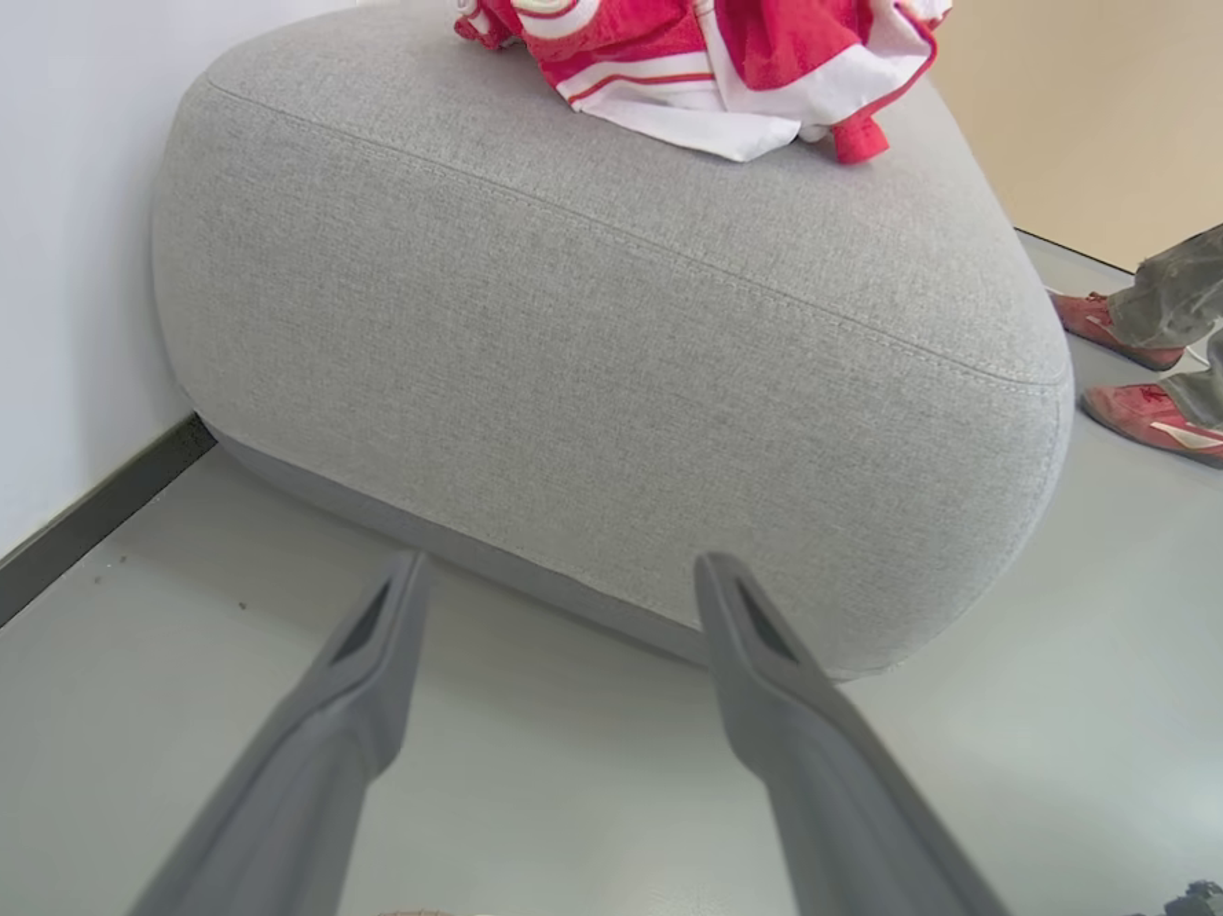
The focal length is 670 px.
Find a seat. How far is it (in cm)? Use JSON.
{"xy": [589, 317], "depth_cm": 33.0}
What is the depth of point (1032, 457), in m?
0.33
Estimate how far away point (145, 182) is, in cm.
41.1
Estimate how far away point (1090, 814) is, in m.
0.53
